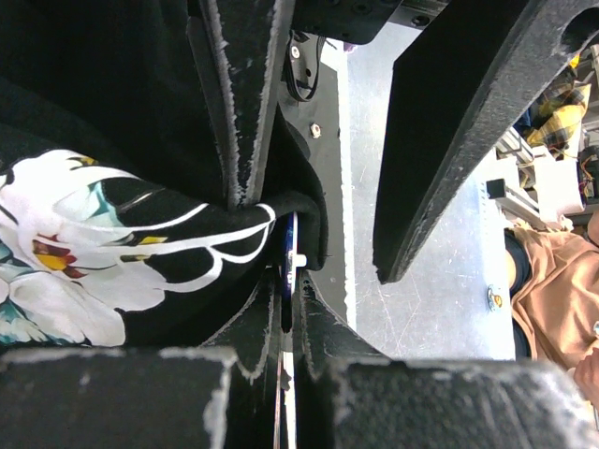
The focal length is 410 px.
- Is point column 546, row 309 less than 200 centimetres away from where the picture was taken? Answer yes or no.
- yes
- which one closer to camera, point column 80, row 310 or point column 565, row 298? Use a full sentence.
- Looking at point column 80, row 310 and point column 565, row 298, what sits nearer the lens is point column 80, row 310.
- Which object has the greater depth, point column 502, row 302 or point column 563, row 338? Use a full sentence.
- Seen from the camera, of point column 502, row 302 and point column 563, row 338 the further one is point column 563, row 338.
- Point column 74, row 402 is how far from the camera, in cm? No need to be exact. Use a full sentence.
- Point column 74, row 402 appears at a camera distance of 3 centimetres.
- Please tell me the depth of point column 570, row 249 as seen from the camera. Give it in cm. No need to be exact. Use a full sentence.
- The estimated depth of point column 570, row 249 from the camera is 90 centimetres.
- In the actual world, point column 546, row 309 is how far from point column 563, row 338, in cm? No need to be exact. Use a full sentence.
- In the real scene, point column 546, row 309 and point column 563, row 338 are separated by 7 centimetres, point to point.
